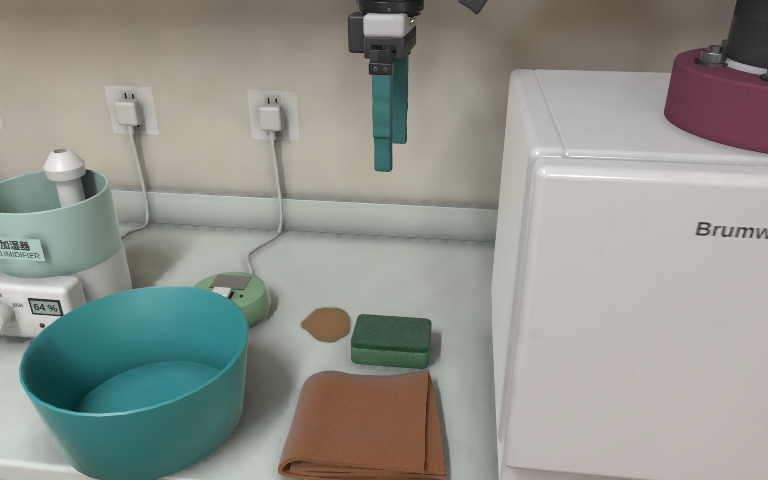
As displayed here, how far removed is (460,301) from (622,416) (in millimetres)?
408

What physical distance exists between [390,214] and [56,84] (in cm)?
58.9

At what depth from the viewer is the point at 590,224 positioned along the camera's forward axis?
440mm

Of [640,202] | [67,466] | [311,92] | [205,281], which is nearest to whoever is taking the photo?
[640,202]

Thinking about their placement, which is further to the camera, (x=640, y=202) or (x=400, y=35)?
(x=400, y=35)

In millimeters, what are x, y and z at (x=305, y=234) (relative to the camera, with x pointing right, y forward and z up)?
(-134, 1096, 9)

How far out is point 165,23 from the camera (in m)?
0.985

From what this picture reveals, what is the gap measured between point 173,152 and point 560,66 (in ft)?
2.098

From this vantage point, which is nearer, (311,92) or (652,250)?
(652,250)

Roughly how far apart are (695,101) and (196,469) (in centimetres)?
55.4

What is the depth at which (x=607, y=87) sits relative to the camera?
0.617 metres

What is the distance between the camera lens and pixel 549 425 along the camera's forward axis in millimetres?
524

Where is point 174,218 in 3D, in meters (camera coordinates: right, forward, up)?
(-0.368, 1.126, 0.038)

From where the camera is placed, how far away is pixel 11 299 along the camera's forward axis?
792 millimetres

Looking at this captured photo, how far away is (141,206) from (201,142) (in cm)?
16.9

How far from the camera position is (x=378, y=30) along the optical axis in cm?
59.7

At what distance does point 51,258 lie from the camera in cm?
79.3

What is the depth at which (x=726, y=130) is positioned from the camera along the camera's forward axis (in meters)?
0.457

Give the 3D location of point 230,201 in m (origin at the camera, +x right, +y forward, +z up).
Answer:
(-0.263, 1.097, 0.066)

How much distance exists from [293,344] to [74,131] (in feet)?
1.918

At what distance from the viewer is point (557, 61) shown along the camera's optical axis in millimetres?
938

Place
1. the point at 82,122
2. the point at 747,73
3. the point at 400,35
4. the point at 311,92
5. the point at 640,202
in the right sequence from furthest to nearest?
the point at 82,122
the point at 311,92
the point at 400,35
the point at 747,73
the point at 640,202

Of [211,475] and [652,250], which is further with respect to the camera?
[211,475]
